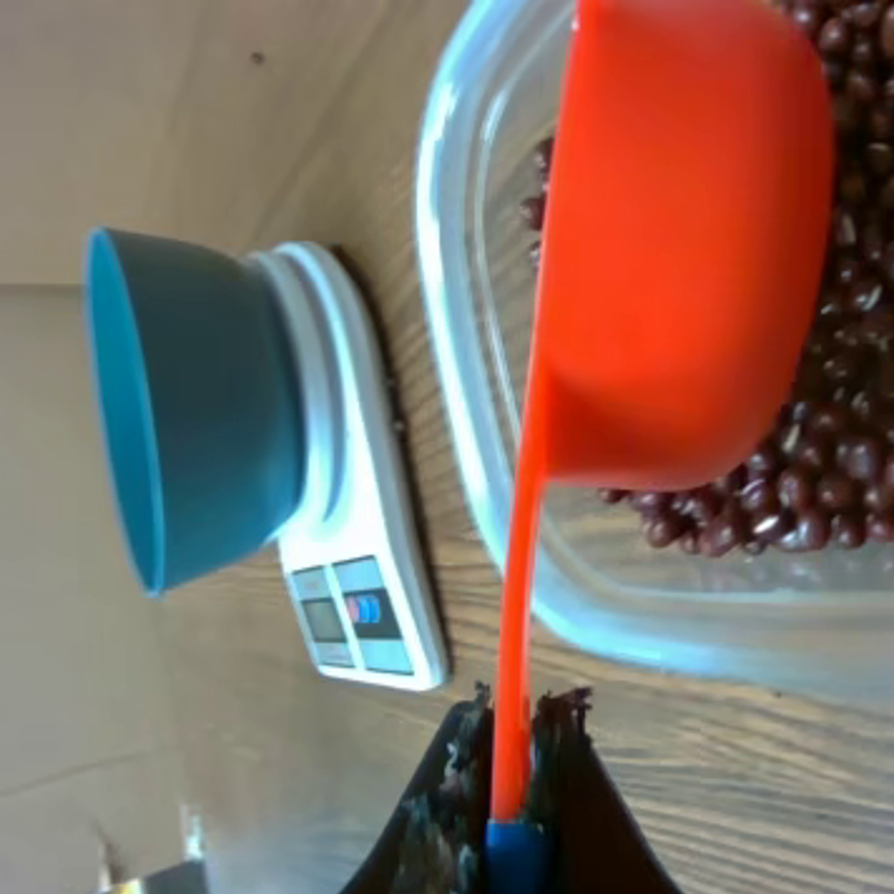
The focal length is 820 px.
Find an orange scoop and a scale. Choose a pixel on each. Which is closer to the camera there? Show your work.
Orange scoop: at (694, 159), depth ≈ 8.8 cm
Scale: at (347, 538), depth ≈ 37.5 cm
Depths: 8.8 < 37.5
Answer: orange scoop
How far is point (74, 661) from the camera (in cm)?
102.2
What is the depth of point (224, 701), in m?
0.778
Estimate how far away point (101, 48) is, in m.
0.567
